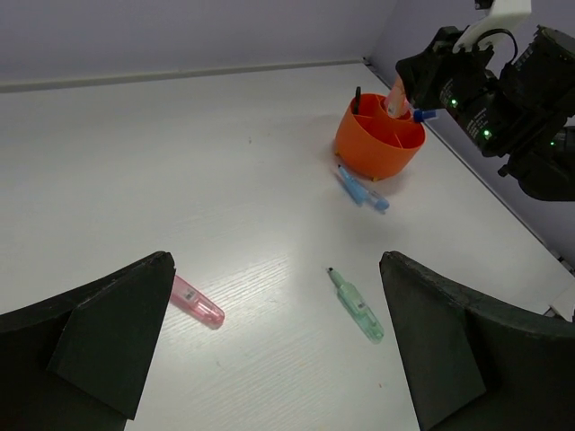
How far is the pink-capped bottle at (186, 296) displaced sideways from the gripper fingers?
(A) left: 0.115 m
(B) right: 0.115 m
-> (A)
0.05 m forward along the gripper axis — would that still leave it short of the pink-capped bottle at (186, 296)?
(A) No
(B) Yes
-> (B)
